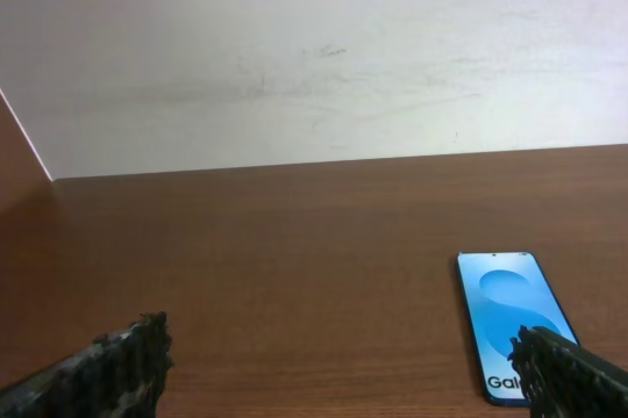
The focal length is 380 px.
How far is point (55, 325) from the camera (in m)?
0.351
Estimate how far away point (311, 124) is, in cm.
60.1
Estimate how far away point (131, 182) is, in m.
0.627
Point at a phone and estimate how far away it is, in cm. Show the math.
Position in the image: (509, 297)
Edges: (472, 334), (565, 315)
Size in pixels = √((565 - 472)² + (334 - 315)²) = 95 px
Real size ≈ 7.8 cm
Distance from the camera = focal length × real size / size in pixels = 380 × 7.8 / 95 = 31.2 cm
